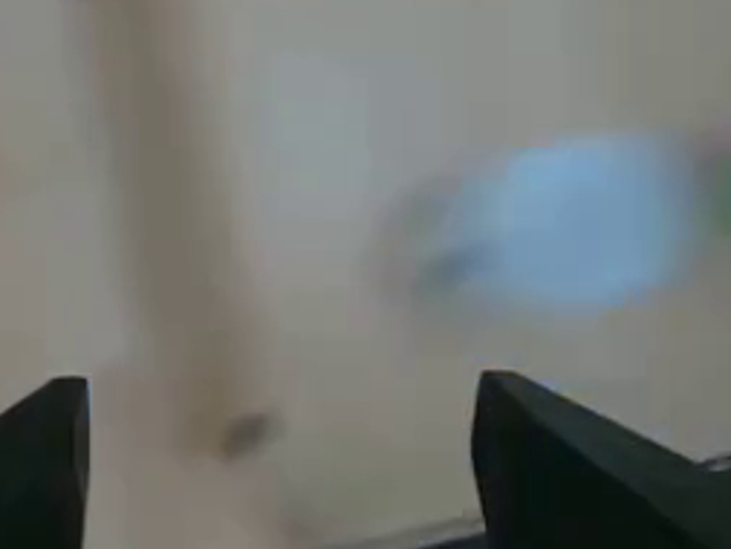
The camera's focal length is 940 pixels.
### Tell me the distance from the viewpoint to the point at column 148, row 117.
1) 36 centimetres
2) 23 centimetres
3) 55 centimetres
1

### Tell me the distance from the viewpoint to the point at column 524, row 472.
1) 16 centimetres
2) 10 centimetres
2

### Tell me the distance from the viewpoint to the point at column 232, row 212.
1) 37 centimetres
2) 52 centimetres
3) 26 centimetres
1

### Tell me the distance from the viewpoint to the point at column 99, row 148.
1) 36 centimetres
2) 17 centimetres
1

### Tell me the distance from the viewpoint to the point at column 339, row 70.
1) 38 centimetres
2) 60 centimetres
1

